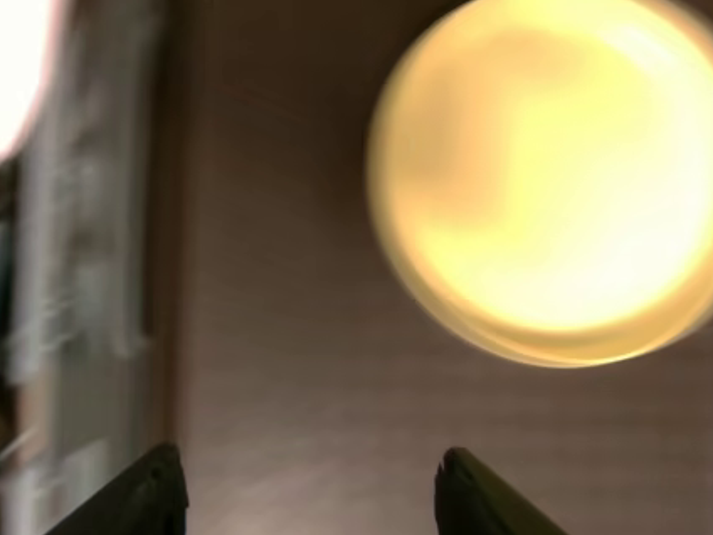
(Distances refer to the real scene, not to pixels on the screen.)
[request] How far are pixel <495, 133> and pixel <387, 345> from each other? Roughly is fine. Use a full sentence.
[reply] The Euclidean distance from pixel <495, 133> to pixel <387, 345> measures 5 inches.
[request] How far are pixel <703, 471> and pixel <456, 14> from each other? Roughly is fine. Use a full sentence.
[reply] The Euclidean distance from pixel <703, 471> to pixel <456, 14> measures 10 inches.
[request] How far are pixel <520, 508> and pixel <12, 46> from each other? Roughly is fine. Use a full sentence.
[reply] The Euclidean distance from pixel <520, 508> to pixel <12, 46> measures 7 inches.
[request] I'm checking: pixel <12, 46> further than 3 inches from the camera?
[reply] yep
